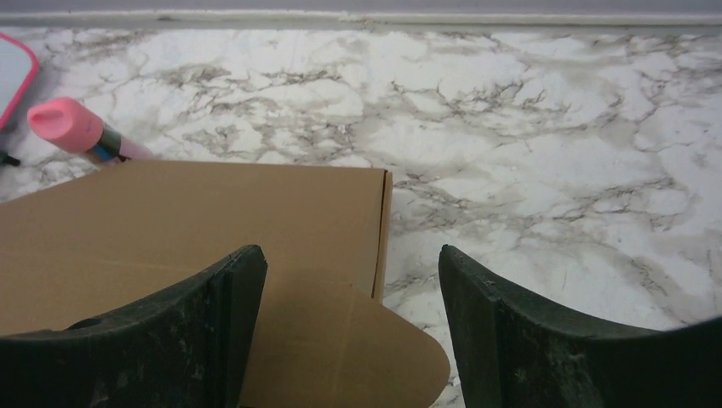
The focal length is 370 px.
<question>From the camera's view, which way, right or left, would the small bottle located at <61, 121> need to slide to meet the gripper?
1) left
2) right</question>
<answer>2) right</answer>
<question>Turned upside down, would this picture show the small bottle located at <61, 121> on the gripper's left?
1) no
2) yes</question>
<answer>1) no</answer>
